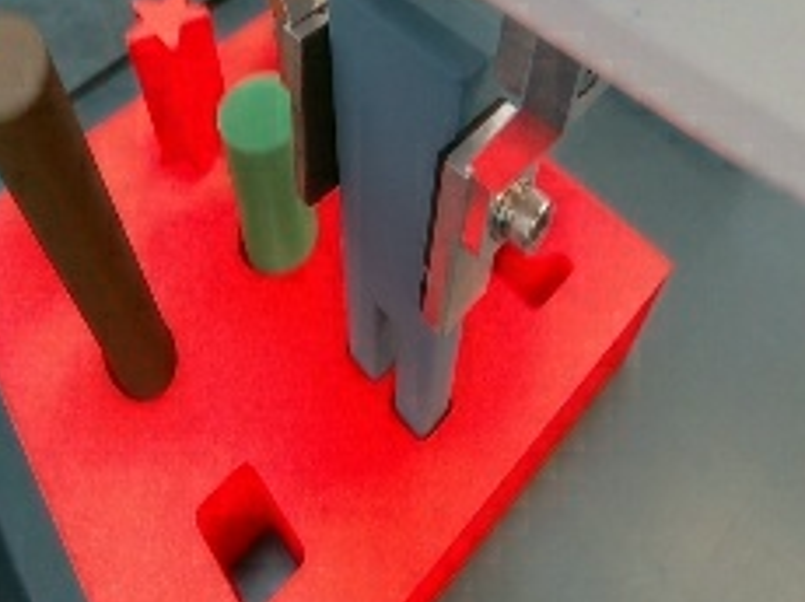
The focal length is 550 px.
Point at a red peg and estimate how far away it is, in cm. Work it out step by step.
Pixel: (173, 47)
Endpoints: (142, 85), (218, 72)
Size in the image = √((218 - 142)² + (85 - 72)²) = 77 px
True size ≈ 3.3 cm
Distance from the camera = focal length · true size / size in the image = 550 · 3.3 / 77 = 23.6 cm
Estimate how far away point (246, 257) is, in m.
0.239
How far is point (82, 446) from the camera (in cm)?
20.1
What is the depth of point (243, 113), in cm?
20.0
